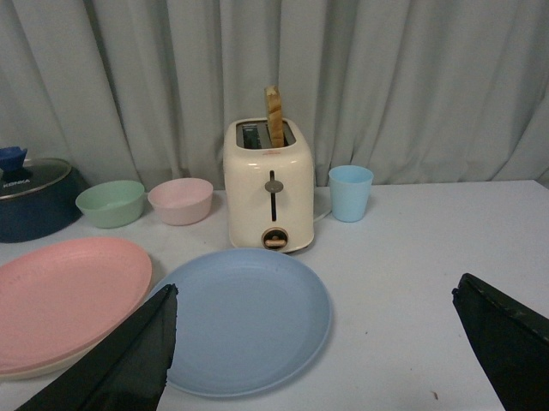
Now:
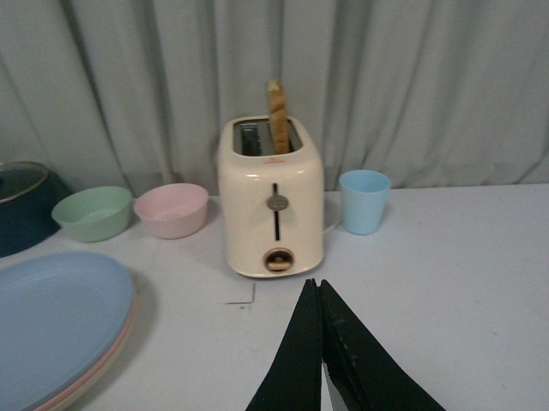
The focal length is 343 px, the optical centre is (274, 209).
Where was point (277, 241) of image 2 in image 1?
[274, 221]
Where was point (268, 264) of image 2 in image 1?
[265, 241]
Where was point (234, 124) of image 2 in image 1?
[237, 125]
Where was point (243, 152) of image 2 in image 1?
[244, 147]
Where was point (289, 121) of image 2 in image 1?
[285, 122]
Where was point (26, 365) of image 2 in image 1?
[63, 321]
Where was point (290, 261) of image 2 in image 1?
[285, 239]
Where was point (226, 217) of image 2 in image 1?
[229, 201]
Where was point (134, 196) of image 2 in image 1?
[146, 190]
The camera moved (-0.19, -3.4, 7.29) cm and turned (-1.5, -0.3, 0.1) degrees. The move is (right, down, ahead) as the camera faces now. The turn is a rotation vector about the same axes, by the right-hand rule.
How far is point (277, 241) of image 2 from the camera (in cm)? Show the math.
Same point in image 1: (274, 221)
Lens distortion: small
With the camera's turn undone = (274, 221) rotated by (1.5, 0.3, -0.1) degrees = (276, 212)
Parallax in y = 212 - 241 = -29 px
Pixels from centre = 212 - 209 = 3 px
Depth = (focal length * move down - pixels from centre * move ahead) / parallax = (343 * (-3.4) - 3 * 7.29) / (-29) = (-1166.2 - 21.87) / (-29) = -1188.07 / (-29) = 41.0 cm
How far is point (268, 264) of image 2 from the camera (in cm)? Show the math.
Same point in image 1: (265, 241)
Lens distortion: small
With the camera's turn undone = (265, 241) rotated by (1.5, 0.3, -0.1) degrees = (267, 232)
Parallax in y = 232 - 264 = -32 px
Pixels from centre = 232 - 209 = 23 px
Depth = (focal length * move down - pixels from centre * move ahead) / parallax = (343 * (-3.4) - 23 * 7.29) / (-32) = (-1166.2 - 167.67) / (-32) = -1333.87 / (-32) = 41.7 cm
